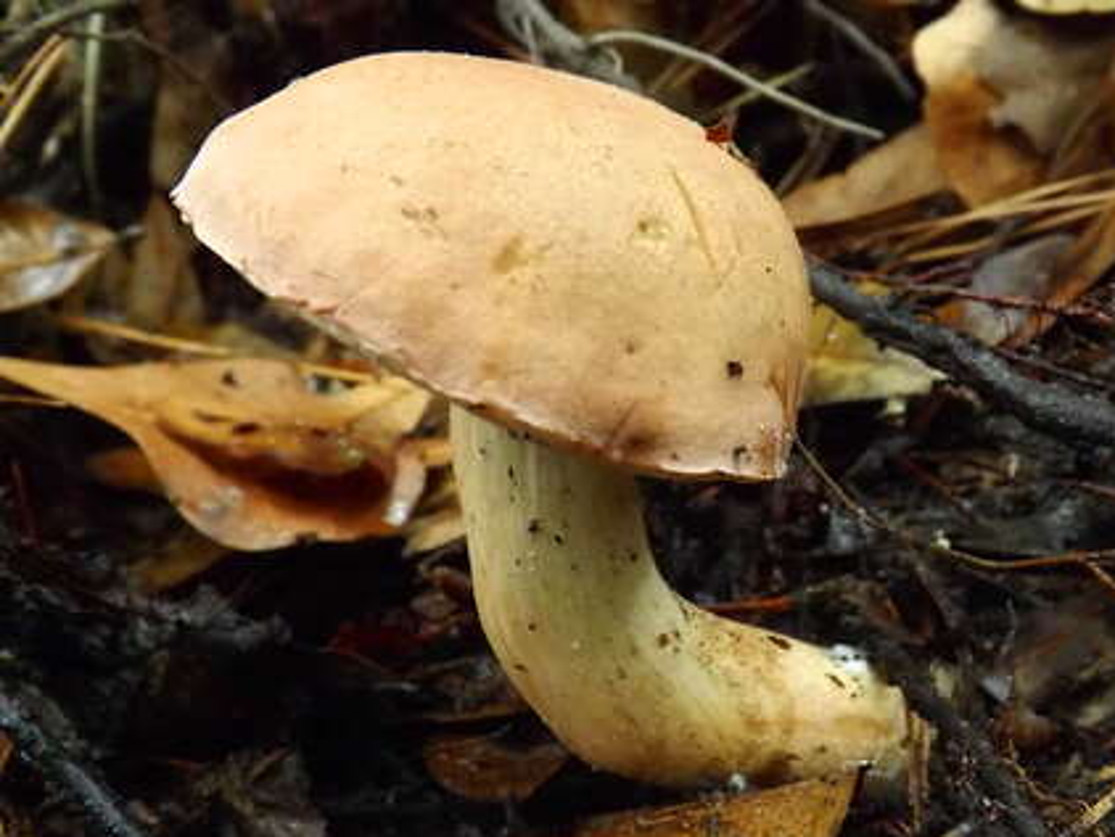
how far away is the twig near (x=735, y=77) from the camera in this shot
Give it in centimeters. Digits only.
30
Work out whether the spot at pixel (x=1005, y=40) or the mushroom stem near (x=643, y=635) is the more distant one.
spot at pixel (x=1005, y=40)
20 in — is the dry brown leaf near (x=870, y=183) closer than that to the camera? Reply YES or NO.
YES
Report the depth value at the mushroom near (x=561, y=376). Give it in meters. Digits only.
0.19
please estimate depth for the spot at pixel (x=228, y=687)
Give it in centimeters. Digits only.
25
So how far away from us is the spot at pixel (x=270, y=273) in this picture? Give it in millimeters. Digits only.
195
